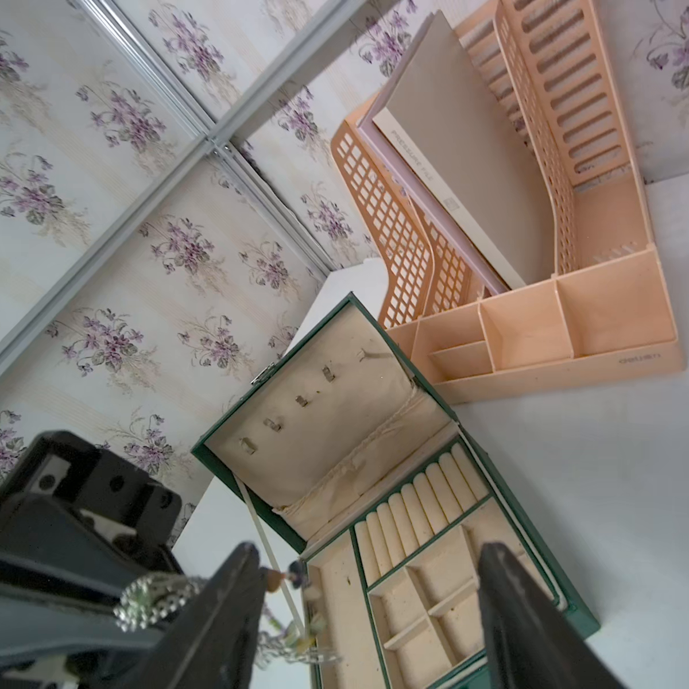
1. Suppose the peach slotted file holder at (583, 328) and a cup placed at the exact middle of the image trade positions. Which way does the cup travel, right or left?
right
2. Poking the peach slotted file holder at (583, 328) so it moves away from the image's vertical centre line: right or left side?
left
